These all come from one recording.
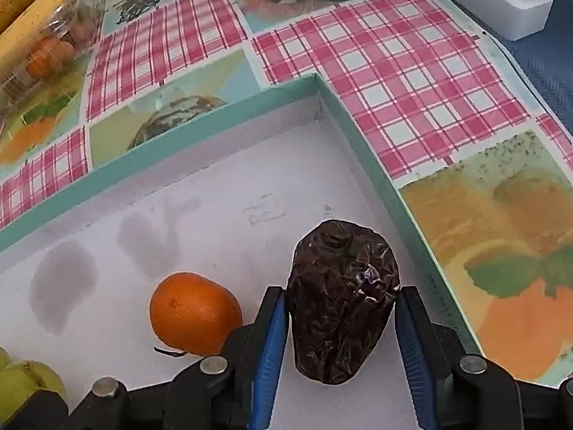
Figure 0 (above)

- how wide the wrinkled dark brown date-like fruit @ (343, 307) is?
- about 3.5 cm
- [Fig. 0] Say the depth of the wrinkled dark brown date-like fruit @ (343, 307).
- about 10.7 cm
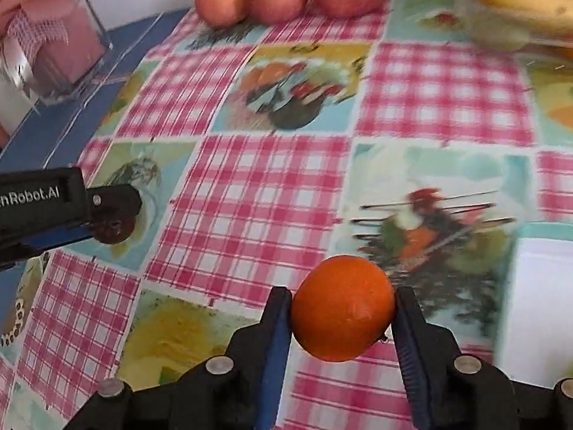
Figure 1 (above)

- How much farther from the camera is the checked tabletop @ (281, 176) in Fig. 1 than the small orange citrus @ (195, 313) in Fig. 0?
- 12.8 cm
